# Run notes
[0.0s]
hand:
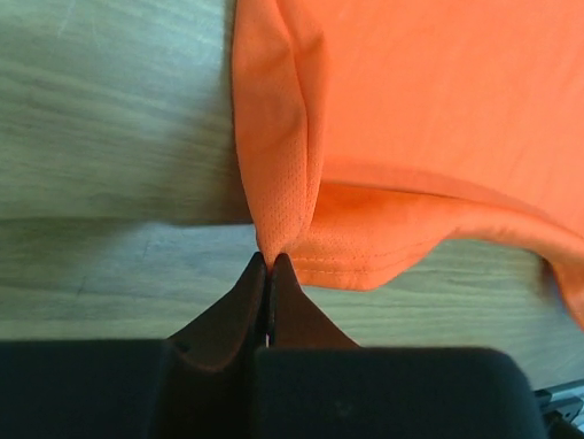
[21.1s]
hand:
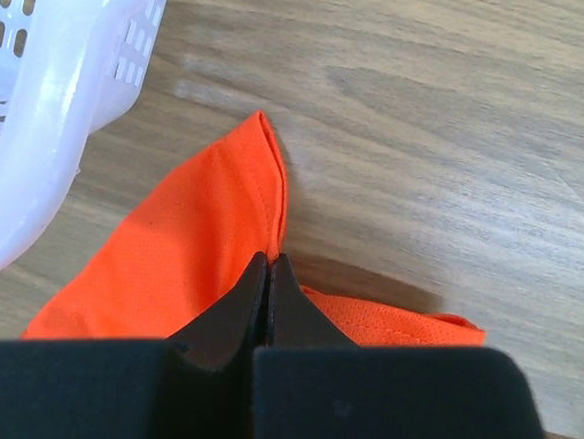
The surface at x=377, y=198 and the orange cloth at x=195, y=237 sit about 7 centimetres from each other.
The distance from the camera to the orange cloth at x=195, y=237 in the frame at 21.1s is 17 centimetres.
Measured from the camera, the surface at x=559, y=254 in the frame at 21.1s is 17 centimetres away.
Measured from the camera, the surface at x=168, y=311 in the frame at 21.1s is 17 centimetres away.
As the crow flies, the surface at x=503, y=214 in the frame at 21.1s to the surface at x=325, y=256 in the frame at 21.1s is 7 centimetres.
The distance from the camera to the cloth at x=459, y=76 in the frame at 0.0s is 23 centimetres.
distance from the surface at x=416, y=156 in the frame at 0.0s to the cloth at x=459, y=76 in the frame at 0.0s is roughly 5 centimetres
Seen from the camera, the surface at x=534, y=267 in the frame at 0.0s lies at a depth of 36 centimetres.
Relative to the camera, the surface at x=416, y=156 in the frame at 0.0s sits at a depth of 24 centimetres.
